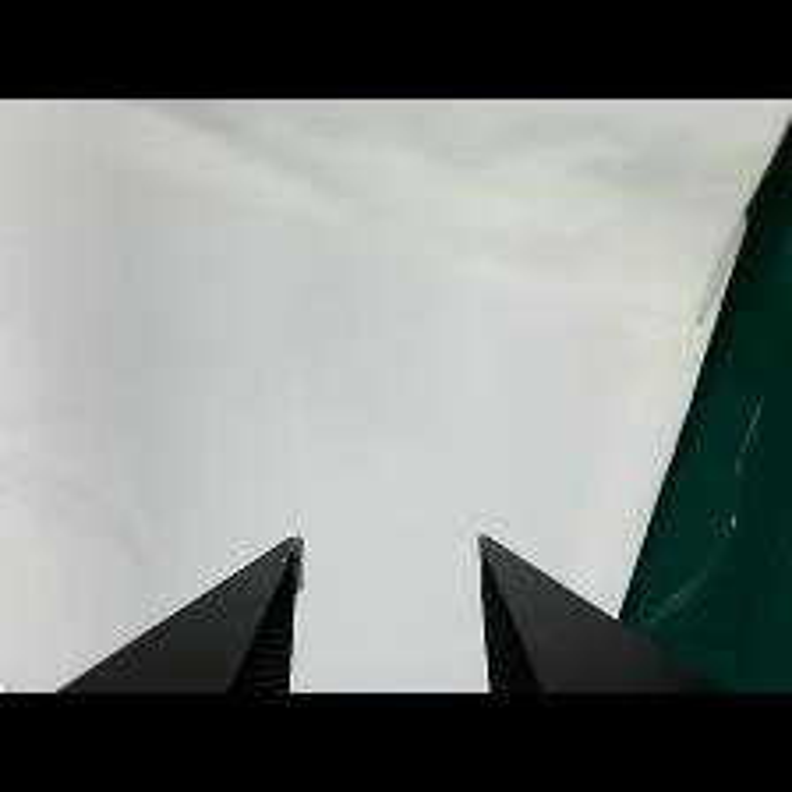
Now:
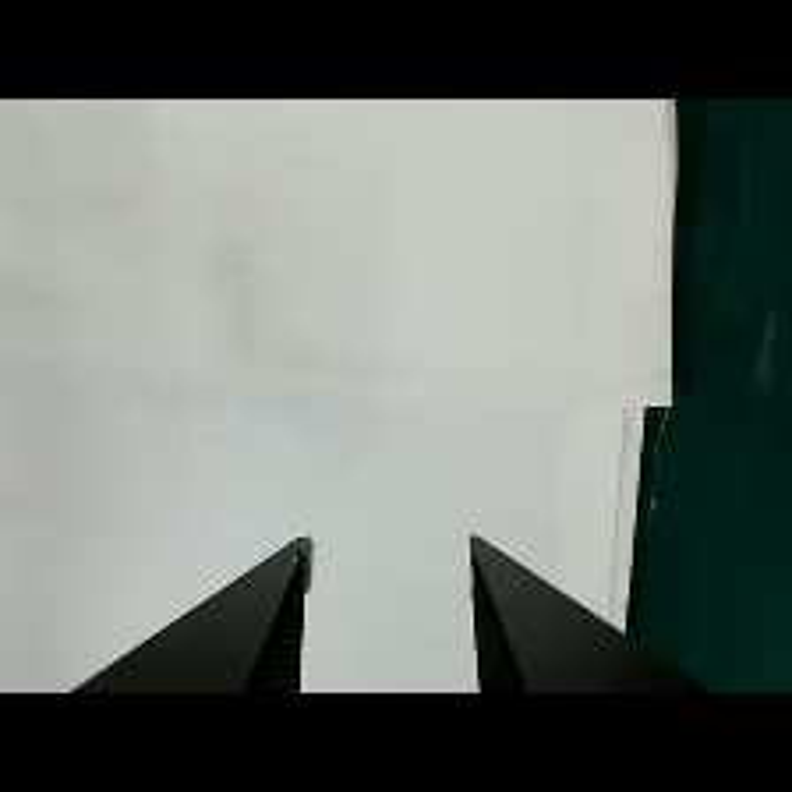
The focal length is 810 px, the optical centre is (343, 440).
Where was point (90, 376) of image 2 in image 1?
[164, 483]
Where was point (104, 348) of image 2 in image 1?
[178, 459]
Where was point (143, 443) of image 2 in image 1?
[210, 547]
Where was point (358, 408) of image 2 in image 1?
[413, 541]
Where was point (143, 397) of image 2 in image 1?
[212, 506]
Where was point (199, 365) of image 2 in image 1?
[266, 484]
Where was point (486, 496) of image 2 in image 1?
hidden
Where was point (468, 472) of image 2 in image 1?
hidden
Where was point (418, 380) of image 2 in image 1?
[472, 522]
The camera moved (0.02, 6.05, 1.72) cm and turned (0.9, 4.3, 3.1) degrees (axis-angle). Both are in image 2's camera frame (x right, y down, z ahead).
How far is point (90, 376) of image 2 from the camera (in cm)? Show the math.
Same point in image 1: (164, 483)
Lens distortion: small
With the camera's turn undone = (164, 483) rotated by (-0.9, -4.3, -3.1) degrees = (102, 508)
Shift in y = 508 - 376 = 132 px
Pixels from centre = 508 - 440 = 68 px
Depth = (focal length × move down - pixels from centre × move ahead) / shift = (810 × 6.05 - 68 × 1.72) / 132 = (4900.5 - 116.96) / 132 = 4783.54 / 132 = 36.2 cm
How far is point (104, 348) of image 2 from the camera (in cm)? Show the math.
Same point in image 1: (178, 459)
Lens distortion: small
With the camera's turn undone = (178, 459) rotated by (-0.9, -4.3, -3.1) degrees = (115, 483)
Shift in y = 483 - 348 = 135 px
Pixels from centre = 483 - 440 = 43 px
Depth = (focal length × move down - pixels from centre × move ahead) / shift = (810 × 6.05 - 43 × 1.72) / 135 = (4900.5 - 73.96) / 135 = 4826.54 / 135 = 35.8 cm
